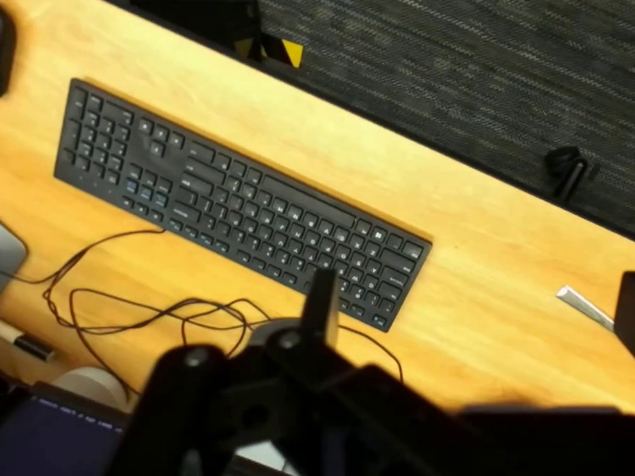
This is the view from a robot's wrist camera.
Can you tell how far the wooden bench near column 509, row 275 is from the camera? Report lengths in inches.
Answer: about 22.2 in
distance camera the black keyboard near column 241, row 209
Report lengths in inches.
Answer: about 23.7 in
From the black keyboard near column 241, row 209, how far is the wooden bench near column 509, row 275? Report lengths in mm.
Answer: about 319 mm
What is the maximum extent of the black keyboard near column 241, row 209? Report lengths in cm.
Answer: about 46.6 cm
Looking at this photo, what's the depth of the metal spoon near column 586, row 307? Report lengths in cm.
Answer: about 56.1 cm
